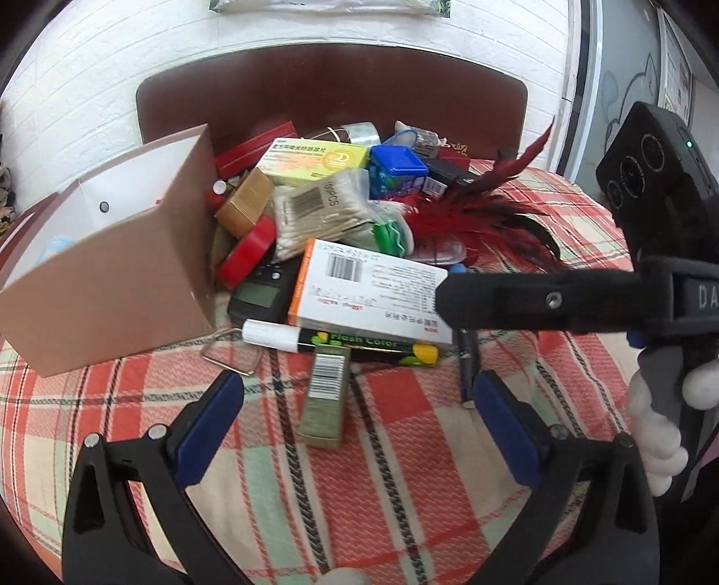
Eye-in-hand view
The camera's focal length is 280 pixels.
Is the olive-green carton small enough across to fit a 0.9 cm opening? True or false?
false

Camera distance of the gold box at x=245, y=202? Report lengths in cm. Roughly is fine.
around 21 cm

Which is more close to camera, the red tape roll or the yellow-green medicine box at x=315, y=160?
the red tape roll

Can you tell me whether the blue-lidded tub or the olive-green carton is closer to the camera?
the olive-green carton

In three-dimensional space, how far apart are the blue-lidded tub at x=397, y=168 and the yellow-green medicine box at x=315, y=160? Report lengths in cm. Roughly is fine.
around 9 cm

